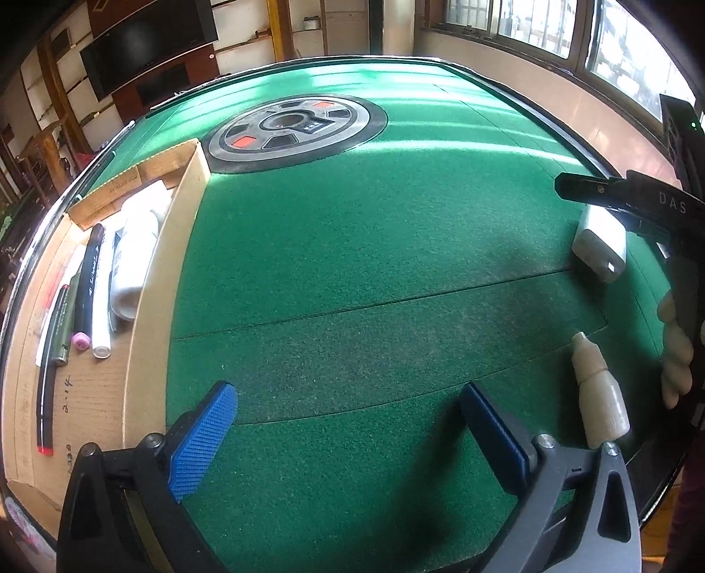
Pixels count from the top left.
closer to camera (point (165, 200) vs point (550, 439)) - Point (550, 439).
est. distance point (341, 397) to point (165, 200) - 19.9 cm.
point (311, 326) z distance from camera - 13.2 cm.
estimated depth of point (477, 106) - 30.0 cm.
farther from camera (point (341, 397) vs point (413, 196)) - Point (413, 196).
